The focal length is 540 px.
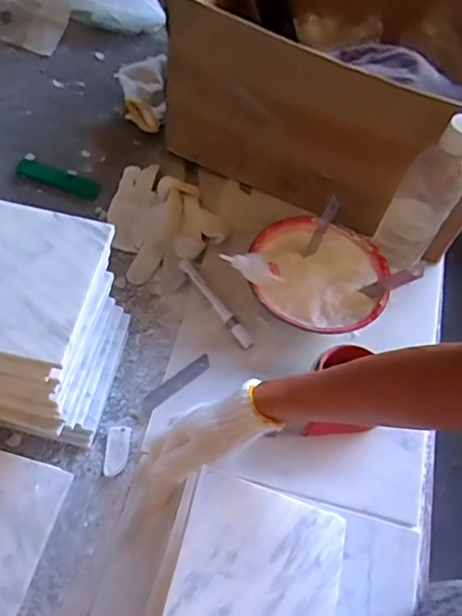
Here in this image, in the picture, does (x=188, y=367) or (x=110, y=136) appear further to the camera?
(x=110, y=136)

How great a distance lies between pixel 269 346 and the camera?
2.108 ft

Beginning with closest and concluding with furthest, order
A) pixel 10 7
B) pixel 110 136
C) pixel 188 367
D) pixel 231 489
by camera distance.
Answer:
pixel 231 489, pixel 188 367, pixel 110 136, pixel 10 7

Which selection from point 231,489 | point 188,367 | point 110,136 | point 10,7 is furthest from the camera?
point 10,7

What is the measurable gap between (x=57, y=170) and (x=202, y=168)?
201mm

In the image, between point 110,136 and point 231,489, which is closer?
point 231,489

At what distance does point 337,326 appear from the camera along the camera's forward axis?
0.63 m

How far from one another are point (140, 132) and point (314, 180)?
0.28 m

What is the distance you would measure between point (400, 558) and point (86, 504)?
332 mm

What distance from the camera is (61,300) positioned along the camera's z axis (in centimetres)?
45.9

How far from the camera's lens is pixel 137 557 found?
49.1cm

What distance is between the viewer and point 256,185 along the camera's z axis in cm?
78.7

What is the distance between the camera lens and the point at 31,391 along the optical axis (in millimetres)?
459

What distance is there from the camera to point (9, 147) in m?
0.82

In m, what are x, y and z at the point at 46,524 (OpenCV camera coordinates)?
(-0.174, 0.203, 0.464)

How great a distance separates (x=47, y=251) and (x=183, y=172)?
36.9cm

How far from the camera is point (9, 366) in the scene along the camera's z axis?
43.6 cm

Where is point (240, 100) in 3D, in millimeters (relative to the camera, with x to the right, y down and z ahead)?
(8, -234, 710)

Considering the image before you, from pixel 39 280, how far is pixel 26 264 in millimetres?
21

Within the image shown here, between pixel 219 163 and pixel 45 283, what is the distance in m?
0.39

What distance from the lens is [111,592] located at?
47.6 cm

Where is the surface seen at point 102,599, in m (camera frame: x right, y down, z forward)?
(-0.126, 0.283, 0.472)
